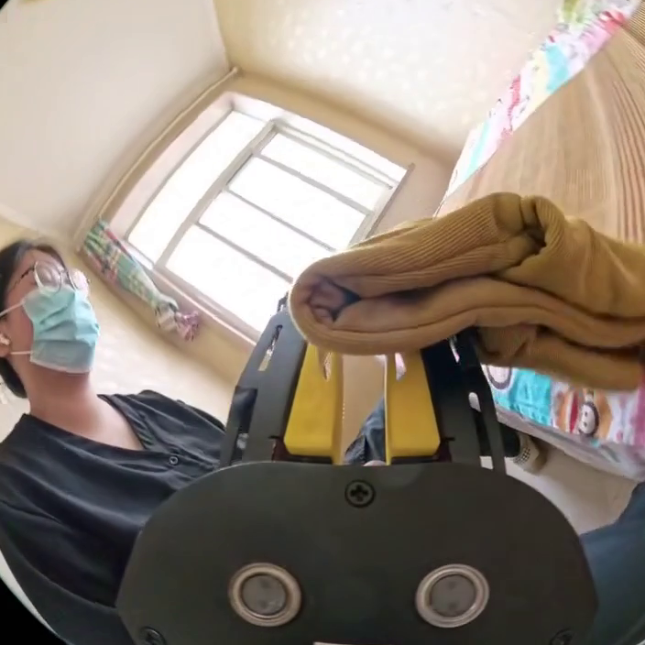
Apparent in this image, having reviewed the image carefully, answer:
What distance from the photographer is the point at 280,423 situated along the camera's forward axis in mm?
69

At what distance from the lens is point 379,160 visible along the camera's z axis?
71.74 inches

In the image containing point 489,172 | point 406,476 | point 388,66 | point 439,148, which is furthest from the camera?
point 439,148

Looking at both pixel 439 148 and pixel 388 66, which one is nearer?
pixel 388 66

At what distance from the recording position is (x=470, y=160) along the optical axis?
3.193 ft

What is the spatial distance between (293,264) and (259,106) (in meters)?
1.594

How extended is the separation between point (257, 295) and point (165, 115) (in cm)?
196.5

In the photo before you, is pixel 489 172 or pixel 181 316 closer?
pixel 489 172

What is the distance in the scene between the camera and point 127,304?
69.73 inches

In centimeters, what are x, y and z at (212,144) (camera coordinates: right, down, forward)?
(-114.9, -168.9, 204.4)

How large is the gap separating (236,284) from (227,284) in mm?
79

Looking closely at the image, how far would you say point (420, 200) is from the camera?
1.691 meters

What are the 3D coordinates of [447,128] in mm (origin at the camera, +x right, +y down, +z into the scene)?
(862, -1384, 1361)

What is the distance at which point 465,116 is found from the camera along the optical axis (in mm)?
1167

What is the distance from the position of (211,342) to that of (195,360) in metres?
0.190

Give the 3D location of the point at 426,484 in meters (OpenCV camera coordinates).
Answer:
(0.021, 0.035, 0.046)

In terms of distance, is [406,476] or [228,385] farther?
[228,385]

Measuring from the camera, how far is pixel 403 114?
146.7 centimetres

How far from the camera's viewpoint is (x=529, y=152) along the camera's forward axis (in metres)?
0.406

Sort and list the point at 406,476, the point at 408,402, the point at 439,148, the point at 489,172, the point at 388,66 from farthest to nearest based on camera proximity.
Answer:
the point at 439,148, the point at 388,66, the point at 489,172, the point at 408,402, the point at 406,476

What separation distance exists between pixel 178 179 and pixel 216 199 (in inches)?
20.38

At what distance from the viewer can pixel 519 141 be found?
0.482m
